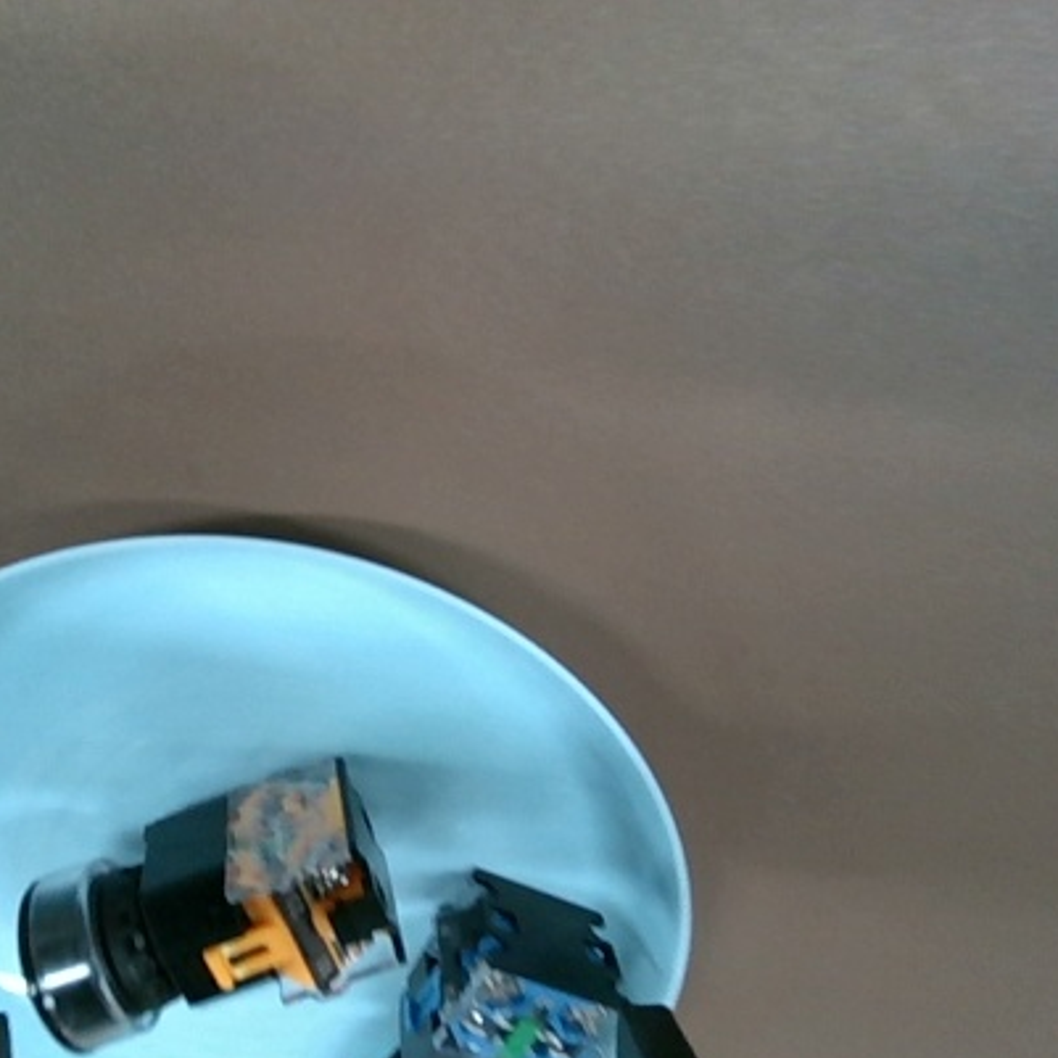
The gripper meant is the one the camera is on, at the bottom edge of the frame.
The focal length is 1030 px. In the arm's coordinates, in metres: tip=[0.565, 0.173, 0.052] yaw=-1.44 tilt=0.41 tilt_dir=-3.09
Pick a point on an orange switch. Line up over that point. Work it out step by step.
Orange switch: pixel (233, 908)
Spot straight below the gripper: (330, 936)
Offset right in the image: about -0.017 m
Offset up in the image: about 0.006 m
Image right, in the arm's axes = (cos(yaw), sin(yaw)) = (cos(-1.44), sin(-1.44)) = (0.130, -0.991)
Image up, in the arm's axes = (-sin(yaw), cos(yaw)) = (0.991, 0.130)
Move = offset right * image right + offset up * image up = -0.017 * (0.130, -0.991) + 0.006 * (0.991, 0.130) = (0.004, 0.018) m
New position = tip + move = (0.565, 0.173) + (0.004, 0.018) = (0.569, 0.191) m
Length of the move = sqrt(0.004^2 + 0.018^2) = 0.018 m
Lined up to begin with (within 0.02 m)? 0.018 < 0.02, so yes
